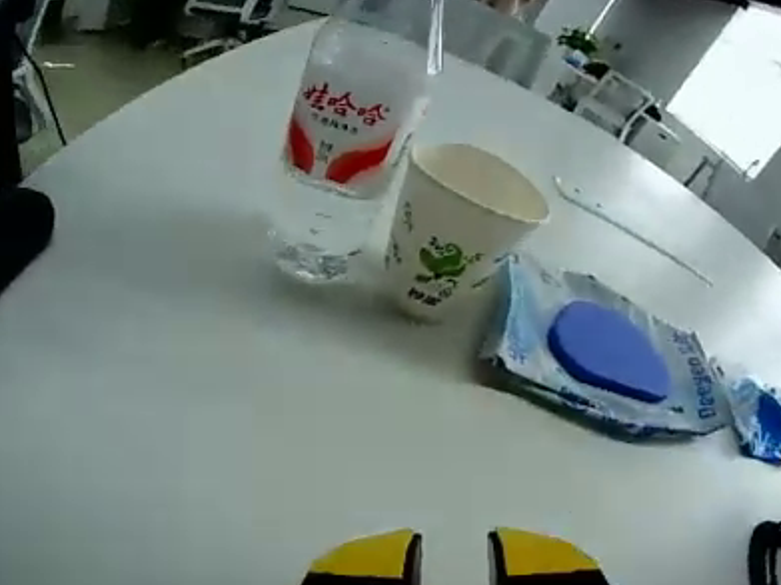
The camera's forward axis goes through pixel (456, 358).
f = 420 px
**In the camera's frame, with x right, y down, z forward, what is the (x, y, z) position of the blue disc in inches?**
(3.6, -0.2, 10.5)

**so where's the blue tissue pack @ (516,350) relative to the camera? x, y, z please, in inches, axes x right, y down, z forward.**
(1.3, 0.0, 9.0)

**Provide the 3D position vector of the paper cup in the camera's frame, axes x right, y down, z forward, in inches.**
(0.2, -2.3, 6.7)

